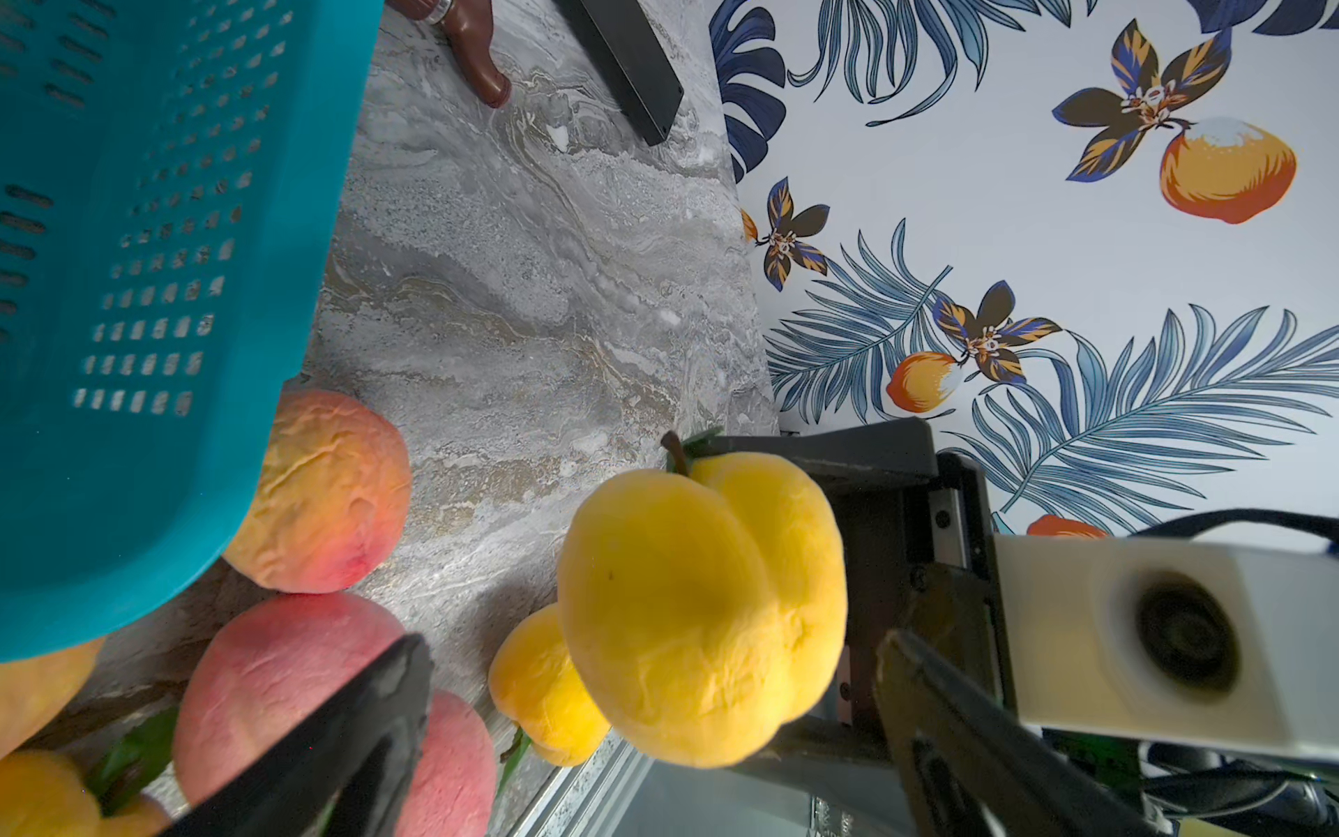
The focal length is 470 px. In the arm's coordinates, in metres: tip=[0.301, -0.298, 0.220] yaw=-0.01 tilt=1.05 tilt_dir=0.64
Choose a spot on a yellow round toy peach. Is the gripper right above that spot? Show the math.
Yellow round toy peach: at (537, 690)
Where the gripper would land: (627, 650)
Offset right in the image ~ 0.098 m (measured in the arm's xy plane; from this camera angle, the point appears left of the landing spot)
Offset up in the image ~ -0.087 m
Image right, in the arm's axes = (cos(yaw), sin(yaw)) = (cos(-0.01), sin(-0.01)) = (1.000, -0.010)
Image up, in the arm's axes = (-sin(yaw), cos(yaw)) = (0.010, 1.000)
Move = offset right * image right + offset up * image up = 0.098 * (1.000, -0.010) + (-0.087) * (0.010, 1.000) = (0.097, -0.088) m
Goal = tip + move = (0.301, -0.298) + (0.097, -0.088) = (0.398, -0.386) m
Length of the move = sqrt(0.097**2 + (-0.088)**2) = 0.131 m
Lined up (within 0.02 m)? 0.131 >= 0.02, so no
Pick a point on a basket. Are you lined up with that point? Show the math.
Basket: at (178, 111)
Where the gripper would land: (627, 650)
Offset right in the image ~ -0.053 m
Offset up in the image ~ 0.150 m
Image right, in the arm's axes = (cos(yaw), sin(yaw)) = (cos(-0.01), sin(-0.01)) = (1.000, -0.010)
Image up, in the arm's axes = (-sin(yaw), cos(yaw)) = (0.010, 1.000)
Move = offset right * image right + offset up * image up = -0.053 * (1.000, -0.010) + 0.150 * (0.010, 1.000) = (-0.051, 0.151) m
Goal = tip + move = (0.301, -0.298) + (-0.051, 0.151) = (0.250, -0.147) m
Length of the move = sqrt((-0.051)**2 + 0.151**2) = 0.159 m
Lined up (within 0.02 m)? 0.159 >= 0.02, so no
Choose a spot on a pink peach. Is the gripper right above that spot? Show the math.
Pink peach: at (448, 803)
Where the gripper would land: (627, 650)
Offset right in the image ~ 0.041 m (measured in the arm's xy plane; from this camera angle, the point appears left of the landing spot)
Offset up in the image ~ -0.106 m
Image right, in the arm's axes = (cos(yaw), sin(yaw)) = (cos(-0.01), sin(-0.01)) = (1.000, -0.010)
Image up, in the arm's axes = (-sin(yaw), cos(yaw)) = (0.010, 1.000)
Move = offset right * image right + offset up * image up = 0.041 * (1.000, -0.010) + (-0.106) * (0.010, 1.000) = (0.040, -0.106) m
Goal = tip + move = (0.301, -0.298) + (0.040, -0.106) = (0.341, -0.404) m
Length of the move = sqrt(0.040**2 + (-0.106)**2) = 0.113 m
Lined up (within 0.02 m)? 0.113 >= 0.02, so no
